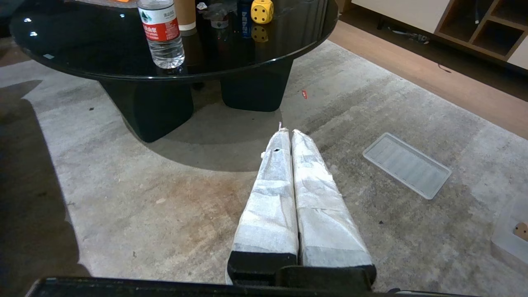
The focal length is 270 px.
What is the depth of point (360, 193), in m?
0.872
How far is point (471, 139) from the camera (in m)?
1.061
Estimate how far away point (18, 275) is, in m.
0.679
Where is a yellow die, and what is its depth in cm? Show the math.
Location: (261, 17)
Edges: (251, 11), (273, 11)
Apparent size = 273 - 251 = 22 px
Physical size ≈ 5.7 cm
Depth = focal length × physical size / apparent size = 270 × 5.7 / 22 = 70.0 cm
